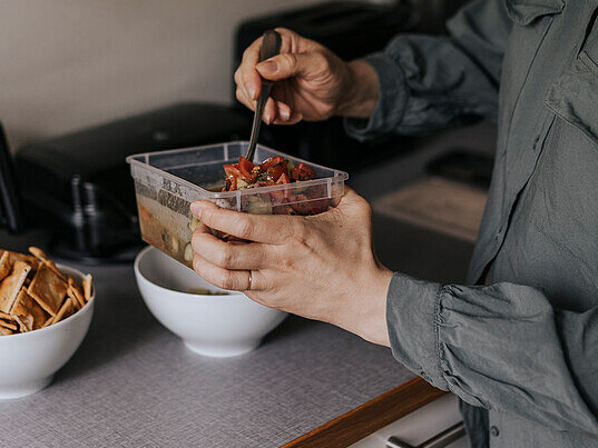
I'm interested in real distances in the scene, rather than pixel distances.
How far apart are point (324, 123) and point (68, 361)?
653 millimetres

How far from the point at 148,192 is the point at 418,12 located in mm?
1117

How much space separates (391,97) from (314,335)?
319 mm

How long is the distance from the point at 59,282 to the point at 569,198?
53cm

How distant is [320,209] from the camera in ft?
3.33

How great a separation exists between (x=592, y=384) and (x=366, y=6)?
1077 millimetres

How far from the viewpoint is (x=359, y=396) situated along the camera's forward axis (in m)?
1.13

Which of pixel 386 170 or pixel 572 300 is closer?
pixel 572 300

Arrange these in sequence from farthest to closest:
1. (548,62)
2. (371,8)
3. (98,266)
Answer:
1. (371,8)
2. (98,266)
3. (548,62)

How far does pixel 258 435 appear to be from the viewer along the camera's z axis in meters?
1.04

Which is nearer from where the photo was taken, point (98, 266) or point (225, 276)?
point (225, 276)

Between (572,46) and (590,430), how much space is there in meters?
0.37

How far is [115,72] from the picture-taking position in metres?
1.58

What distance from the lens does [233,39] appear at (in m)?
1.75

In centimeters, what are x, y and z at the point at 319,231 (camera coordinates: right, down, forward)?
(2, 1, 95)

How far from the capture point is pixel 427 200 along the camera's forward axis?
68.7 inches

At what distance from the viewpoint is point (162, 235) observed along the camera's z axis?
107 centimetres

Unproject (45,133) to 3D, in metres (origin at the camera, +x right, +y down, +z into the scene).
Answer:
(-0.38, -0.14, 1.52)

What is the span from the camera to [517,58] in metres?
1.11

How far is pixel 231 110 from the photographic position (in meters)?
1.58

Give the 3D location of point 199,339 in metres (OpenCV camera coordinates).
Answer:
(-0.11, 0.13, 1.17)

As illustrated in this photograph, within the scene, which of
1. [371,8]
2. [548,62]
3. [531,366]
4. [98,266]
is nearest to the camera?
[531,366]
